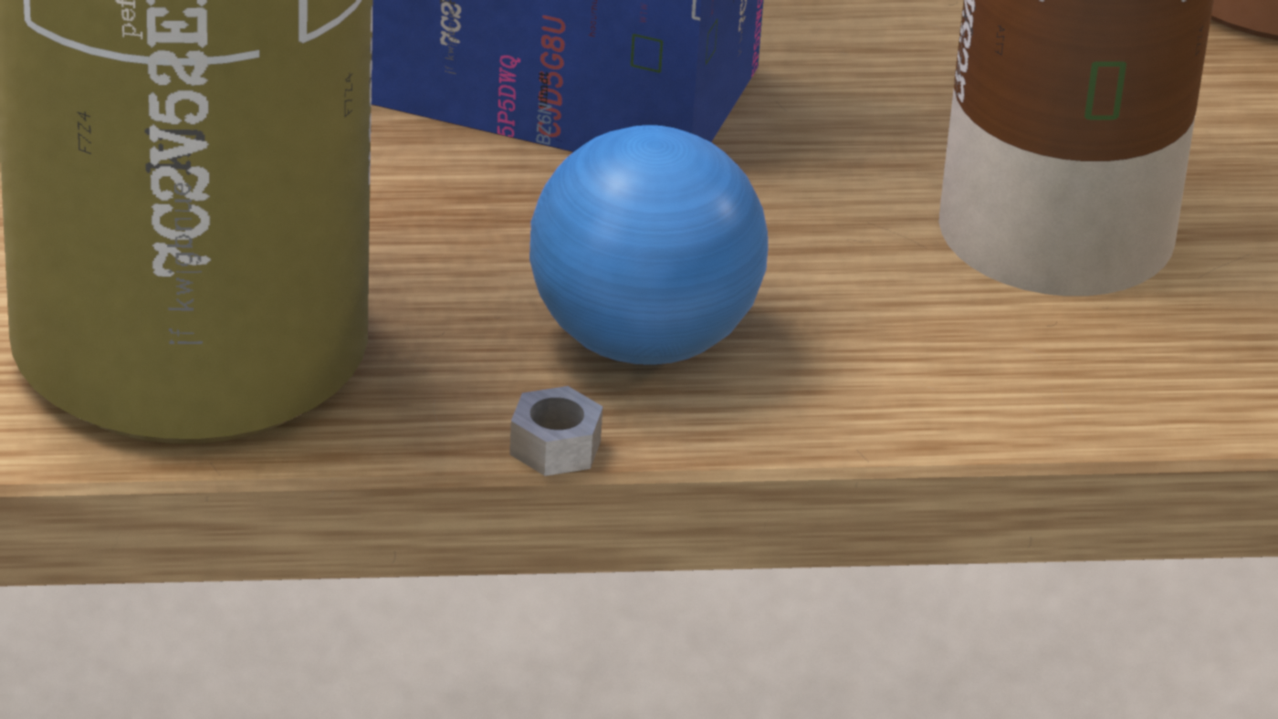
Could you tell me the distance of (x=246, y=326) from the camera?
911mm

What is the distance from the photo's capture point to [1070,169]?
0.978 metres

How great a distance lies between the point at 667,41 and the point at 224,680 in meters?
1.246

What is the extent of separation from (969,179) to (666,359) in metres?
0.098

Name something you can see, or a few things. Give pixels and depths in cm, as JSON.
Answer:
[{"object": "ball", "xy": [648, 244], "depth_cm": 93.0}]

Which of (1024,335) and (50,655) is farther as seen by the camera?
(50,655)

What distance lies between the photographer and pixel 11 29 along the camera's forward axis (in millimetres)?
883

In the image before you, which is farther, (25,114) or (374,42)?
(374,42)

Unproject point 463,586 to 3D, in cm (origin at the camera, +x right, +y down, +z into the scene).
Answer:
(-9.9, 12.8, 228.3)

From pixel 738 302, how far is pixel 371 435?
91 millimetres

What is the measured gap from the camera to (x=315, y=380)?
3.062ft

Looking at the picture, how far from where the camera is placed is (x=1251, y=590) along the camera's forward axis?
231.6cm

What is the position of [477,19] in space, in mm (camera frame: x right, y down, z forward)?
(-41, -86, 1027)

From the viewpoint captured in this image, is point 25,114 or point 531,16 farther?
point 531,16

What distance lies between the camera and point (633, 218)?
36.65 inches

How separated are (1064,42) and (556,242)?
0.428ft

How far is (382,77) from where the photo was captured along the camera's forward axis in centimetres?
104.7

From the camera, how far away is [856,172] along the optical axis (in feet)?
3.412
